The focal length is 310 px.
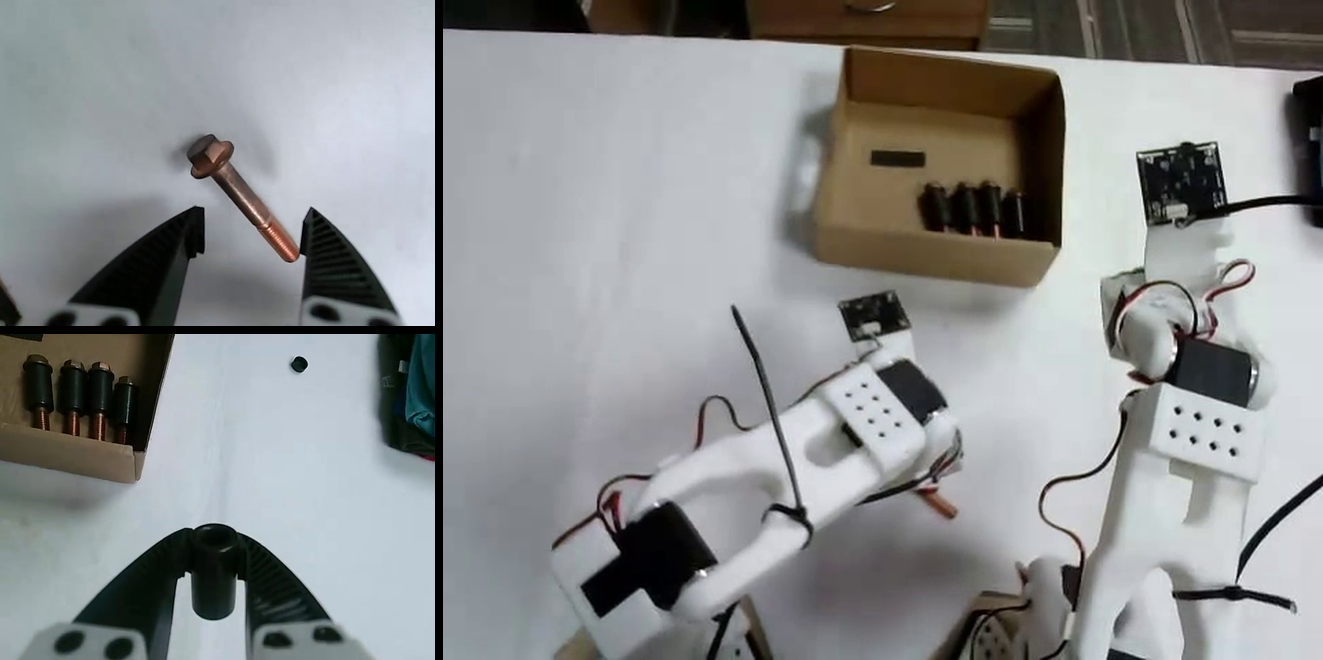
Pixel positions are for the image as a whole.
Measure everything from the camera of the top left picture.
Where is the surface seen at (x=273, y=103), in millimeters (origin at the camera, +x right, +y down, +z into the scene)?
(23, -25, 131)

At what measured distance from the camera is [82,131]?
13.5cm

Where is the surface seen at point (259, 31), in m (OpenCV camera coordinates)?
(0.016, -0.050, 0.120)

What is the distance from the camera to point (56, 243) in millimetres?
157

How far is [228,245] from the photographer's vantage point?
15.9 centimetres

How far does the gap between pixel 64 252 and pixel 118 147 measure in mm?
65

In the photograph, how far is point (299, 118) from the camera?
13.4 centimetres

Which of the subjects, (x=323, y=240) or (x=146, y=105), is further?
(x=146, y=105)

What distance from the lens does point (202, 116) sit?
0.436 ft

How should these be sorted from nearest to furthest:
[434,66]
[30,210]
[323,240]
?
[323,240]
[434,66]
[30,210]

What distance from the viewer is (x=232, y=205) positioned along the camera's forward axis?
0.491ft

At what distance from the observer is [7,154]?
13.9 cm

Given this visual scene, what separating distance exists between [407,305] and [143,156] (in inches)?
6.52

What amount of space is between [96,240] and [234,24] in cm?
11.9

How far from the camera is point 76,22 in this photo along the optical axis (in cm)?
11.8

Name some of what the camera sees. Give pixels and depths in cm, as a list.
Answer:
- bolt (240, 196): 13.6 cm

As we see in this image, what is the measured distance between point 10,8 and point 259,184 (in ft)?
0.398
